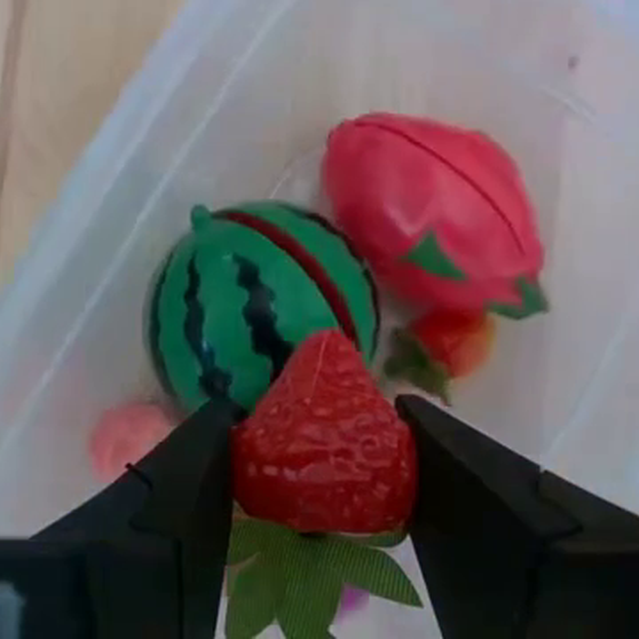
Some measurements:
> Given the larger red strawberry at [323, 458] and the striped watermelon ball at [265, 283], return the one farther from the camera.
The striped watermelon ball.
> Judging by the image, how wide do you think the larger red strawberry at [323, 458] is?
Approx. 2.7 centimetres.
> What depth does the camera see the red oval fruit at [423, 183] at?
Approx. 14.4 centimetres.
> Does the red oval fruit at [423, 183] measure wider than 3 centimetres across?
Yes.
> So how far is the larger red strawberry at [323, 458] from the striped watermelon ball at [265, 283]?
Approx. 5.2 centimetres.
